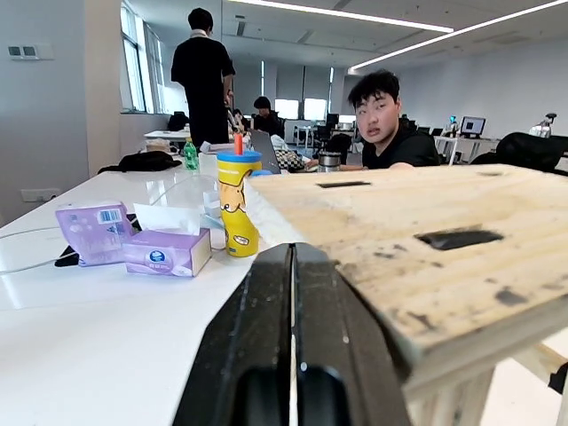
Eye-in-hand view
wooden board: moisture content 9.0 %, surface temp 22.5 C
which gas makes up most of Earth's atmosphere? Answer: Nitrogen
So how far away from us is the seat board at pixel (x=418, y=230) in this picture? Measure in centimeters. Answer: 12.4
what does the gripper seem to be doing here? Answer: It's reaching out by a wooden board next to a white table with nothing clearly held, so the exact task isn't clear.
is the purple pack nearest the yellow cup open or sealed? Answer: It's open, with a white sheet sticking out of the top.
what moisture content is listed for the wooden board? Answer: 9.0 %
Nearer to camera: the point at (x=111, y=295), or the point at (x=342, y=240)? Answer: point at (x=342, y=240)
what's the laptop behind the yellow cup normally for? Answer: It's used for computer work such as typing, coding or browsing.
Depth reading at the point at (x=435, y=192)? Measure in centimeters. Answer: 17.7
